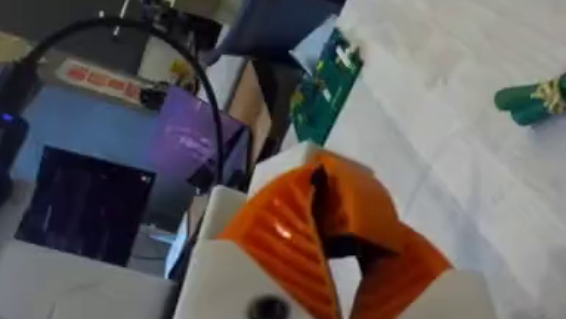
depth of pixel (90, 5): 627.6 cm
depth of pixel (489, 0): 43.1 cm
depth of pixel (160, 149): 167.2 cm
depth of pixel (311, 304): 14.4 cm
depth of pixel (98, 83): 325.4 cm
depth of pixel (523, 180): 33.1 cm
